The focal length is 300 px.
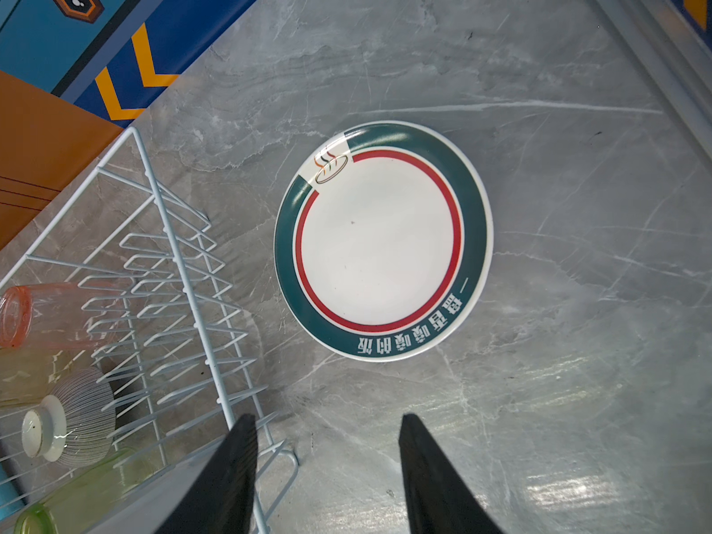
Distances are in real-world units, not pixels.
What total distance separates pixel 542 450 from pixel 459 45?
0.308 metres

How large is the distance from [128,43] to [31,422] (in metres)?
0.451

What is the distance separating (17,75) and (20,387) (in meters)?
0.369

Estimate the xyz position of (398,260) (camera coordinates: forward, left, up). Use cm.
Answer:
(25.2, -3.4, 0.6)

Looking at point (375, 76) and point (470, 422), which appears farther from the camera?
point (375, 76)

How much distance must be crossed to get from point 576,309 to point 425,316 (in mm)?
104

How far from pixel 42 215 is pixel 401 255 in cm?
66.8

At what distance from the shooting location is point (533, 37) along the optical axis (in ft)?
0.801

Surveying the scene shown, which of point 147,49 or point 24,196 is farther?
point 24,196

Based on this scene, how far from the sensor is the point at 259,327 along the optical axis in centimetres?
32.1

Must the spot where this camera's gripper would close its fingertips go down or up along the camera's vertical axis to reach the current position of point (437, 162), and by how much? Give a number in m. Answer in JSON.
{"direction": "up", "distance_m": 0.123}

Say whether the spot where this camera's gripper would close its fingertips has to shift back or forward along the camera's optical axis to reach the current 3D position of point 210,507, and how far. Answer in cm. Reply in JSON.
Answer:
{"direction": "back", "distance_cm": 3.7}

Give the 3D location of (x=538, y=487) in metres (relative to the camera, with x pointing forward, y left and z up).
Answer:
(0.228, -0.128, -0.146)

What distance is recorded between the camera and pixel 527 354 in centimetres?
23.4

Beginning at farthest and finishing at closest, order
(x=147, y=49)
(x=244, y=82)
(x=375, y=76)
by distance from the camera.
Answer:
(x=147, y=49) → (x=244, y=82) → (x=375, y=76)

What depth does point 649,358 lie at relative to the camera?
211mm

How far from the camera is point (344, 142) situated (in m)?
0.258

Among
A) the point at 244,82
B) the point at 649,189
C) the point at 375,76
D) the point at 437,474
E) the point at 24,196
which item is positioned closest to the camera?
the point at 437,474

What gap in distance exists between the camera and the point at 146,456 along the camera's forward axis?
0.367 meters

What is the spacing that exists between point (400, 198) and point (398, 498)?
23.6 cm

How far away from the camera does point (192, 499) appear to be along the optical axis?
6.0 centimetres

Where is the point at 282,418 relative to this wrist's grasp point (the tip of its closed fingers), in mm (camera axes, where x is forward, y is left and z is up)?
(208, 67, -95)

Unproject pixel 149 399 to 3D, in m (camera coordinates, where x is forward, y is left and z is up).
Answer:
(0.339, 0.245, -0.146)

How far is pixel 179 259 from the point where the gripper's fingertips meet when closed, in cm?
18.1

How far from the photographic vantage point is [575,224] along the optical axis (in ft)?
0.748

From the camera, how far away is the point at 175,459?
350 millimetres

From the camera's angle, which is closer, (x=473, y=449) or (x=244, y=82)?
(x=473, y=449)
